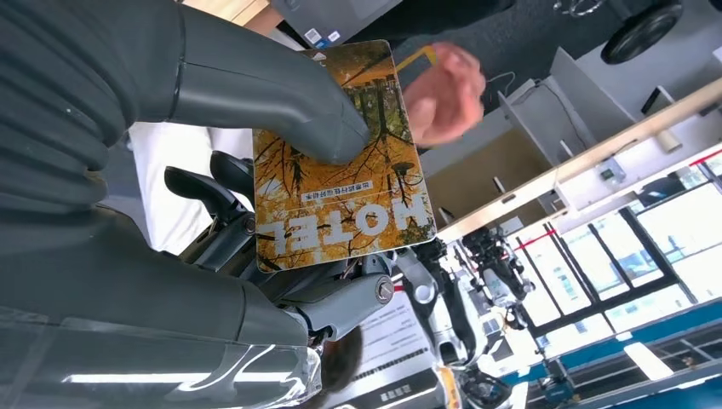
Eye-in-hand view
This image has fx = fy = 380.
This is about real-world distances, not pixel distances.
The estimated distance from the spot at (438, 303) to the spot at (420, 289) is 0.09 meters.
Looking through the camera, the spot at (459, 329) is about 1.40 meters away.
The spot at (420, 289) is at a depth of 1.41 meters.
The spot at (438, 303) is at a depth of 1.41 meters.
